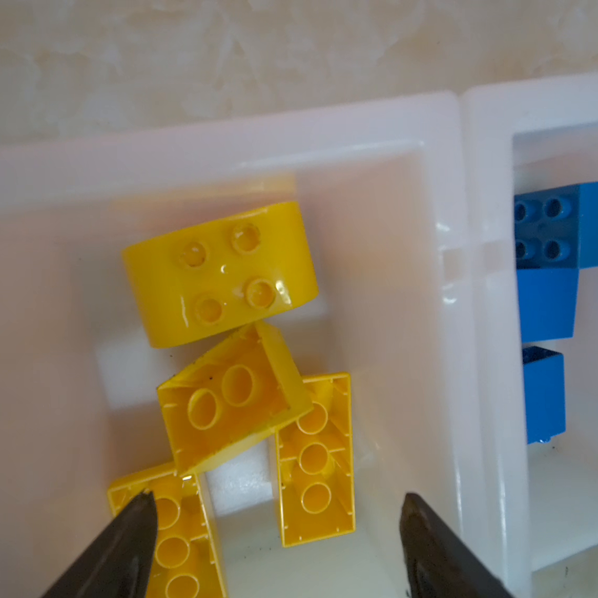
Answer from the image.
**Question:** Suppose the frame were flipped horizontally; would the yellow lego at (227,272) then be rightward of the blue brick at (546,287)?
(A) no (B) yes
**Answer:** B

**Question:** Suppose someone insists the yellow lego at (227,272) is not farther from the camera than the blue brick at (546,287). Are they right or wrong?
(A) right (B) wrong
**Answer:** A

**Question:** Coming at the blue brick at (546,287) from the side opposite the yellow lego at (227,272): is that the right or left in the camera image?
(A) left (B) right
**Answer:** B

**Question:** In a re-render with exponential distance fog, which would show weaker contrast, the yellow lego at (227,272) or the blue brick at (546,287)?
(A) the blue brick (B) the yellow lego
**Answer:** A

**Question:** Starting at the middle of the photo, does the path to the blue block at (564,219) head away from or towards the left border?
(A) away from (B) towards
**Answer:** A

